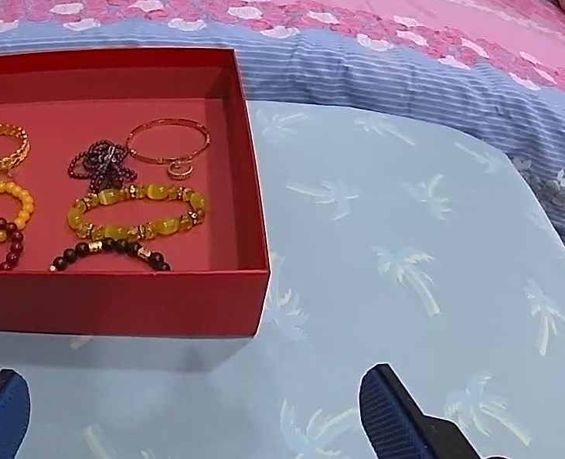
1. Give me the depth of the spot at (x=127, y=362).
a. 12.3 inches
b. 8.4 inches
b
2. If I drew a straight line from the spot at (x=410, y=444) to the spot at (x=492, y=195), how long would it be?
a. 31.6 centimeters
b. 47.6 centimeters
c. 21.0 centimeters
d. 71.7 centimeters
a
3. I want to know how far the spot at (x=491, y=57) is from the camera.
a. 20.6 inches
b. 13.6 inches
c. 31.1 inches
a
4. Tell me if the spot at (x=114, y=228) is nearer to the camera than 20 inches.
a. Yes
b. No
a
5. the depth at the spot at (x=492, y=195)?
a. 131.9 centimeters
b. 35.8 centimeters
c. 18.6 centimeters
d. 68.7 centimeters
b
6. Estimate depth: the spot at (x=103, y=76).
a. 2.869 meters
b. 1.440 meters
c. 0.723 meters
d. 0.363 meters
d
